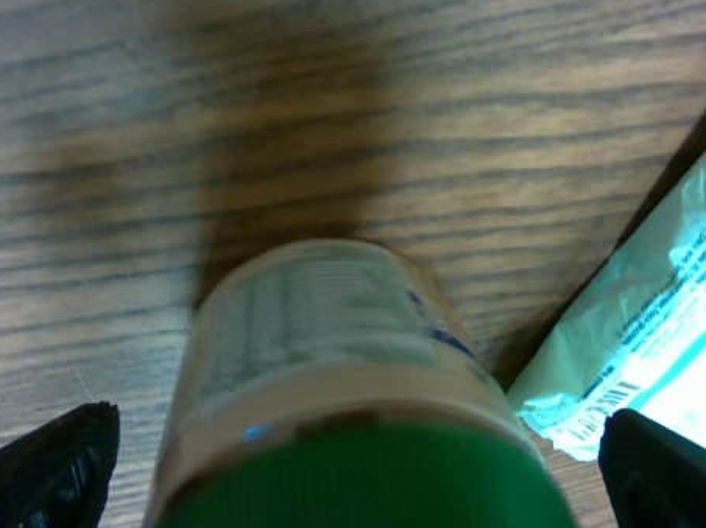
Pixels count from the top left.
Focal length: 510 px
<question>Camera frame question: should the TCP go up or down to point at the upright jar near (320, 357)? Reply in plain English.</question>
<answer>Move the hand up.</answer>
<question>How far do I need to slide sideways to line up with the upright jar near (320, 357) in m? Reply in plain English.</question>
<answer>Maybe 0.006 m to the left.</answer>
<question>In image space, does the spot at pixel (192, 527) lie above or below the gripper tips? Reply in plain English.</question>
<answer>The spot at pixel (192, 527) appears below the gripper tips in the photo.</answer>
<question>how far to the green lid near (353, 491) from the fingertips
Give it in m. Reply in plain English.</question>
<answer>I estimate 0.037 m.</answer>
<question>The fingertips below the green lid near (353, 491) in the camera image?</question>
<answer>No.</answer>
